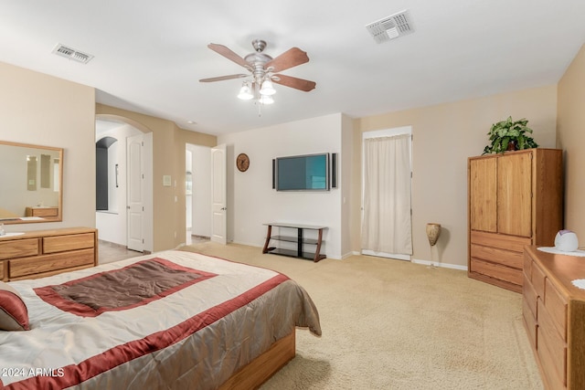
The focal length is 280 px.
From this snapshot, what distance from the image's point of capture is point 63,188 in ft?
11.6

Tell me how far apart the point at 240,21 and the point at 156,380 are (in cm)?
248

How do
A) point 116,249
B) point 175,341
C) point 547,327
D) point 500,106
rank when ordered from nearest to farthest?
1. point 175,341
2. point 547,327
3. point 500,106
4. point 116,249

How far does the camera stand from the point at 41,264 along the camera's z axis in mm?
3018

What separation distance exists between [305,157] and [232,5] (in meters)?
3.40

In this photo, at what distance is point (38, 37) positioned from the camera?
256 cm

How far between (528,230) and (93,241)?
5209mm

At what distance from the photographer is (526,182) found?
10.8ft

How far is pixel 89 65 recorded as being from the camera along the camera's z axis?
3086 millimetres

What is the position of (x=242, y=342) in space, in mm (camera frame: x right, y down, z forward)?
(-275, 813, 1539)

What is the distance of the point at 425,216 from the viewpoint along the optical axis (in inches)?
183

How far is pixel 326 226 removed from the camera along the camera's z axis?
5.18 m

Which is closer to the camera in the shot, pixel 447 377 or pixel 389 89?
pixel 447 377

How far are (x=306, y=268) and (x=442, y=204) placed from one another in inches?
95.5

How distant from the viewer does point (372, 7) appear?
7.00 feet

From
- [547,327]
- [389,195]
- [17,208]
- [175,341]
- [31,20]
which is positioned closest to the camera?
[175,341]

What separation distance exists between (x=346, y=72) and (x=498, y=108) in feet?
8.10

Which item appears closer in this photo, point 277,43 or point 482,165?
point 277,43

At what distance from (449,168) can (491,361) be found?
3080 millimetres

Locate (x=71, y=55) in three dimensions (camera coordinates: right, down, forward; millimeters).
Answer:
(-2266, -1436, 2859)

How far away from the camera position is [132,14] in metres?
2.21

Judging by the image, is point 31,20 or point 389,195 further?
point 389,195

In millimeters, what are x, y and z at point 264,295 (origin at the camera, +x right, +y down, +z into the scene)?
(-177, 637, 1765)
